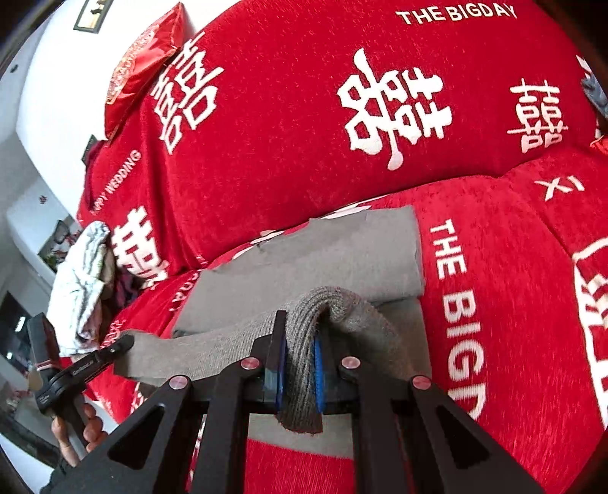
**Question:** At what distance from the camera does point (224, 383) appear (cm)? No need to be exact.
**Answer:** About 7 cm.

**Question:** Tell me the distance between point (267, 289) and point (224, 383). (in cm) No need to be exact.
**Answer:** About 28 cm.

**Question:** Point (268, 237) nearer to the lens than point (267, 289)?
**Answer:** Nope.

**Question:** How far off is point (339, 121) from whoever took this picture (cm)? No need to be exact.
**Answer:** About 33 cm.

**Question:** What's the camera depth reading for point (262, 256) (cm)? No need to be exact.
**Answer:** About 44 cm.

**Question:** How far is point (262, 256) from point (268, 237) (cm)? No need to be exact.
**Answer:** About 10 cm.

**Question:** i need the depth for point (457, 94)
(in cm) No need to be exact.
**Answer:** About 24 cm.

